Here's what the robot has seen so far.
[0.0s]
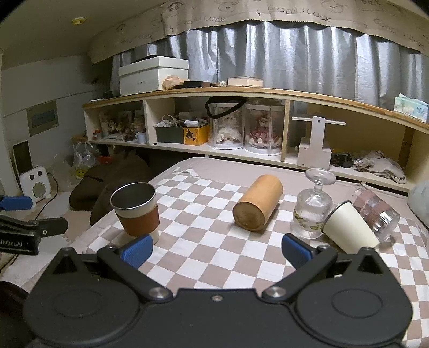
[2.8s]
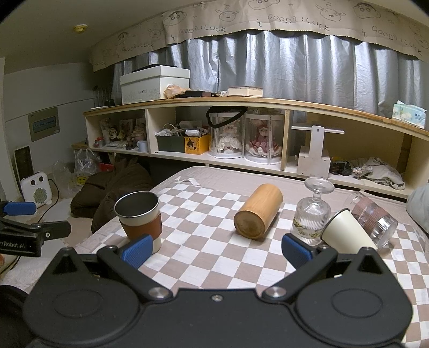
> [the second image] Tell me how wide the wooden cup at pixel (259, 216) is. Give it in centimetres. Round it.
7 centimetres
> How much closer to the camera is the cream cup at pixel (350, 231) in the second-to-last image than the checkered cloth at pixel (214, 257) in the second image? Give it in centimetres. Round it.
6 centimetres
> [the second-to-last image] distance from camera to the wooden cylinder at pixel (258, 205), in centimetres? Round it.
35 centimetres
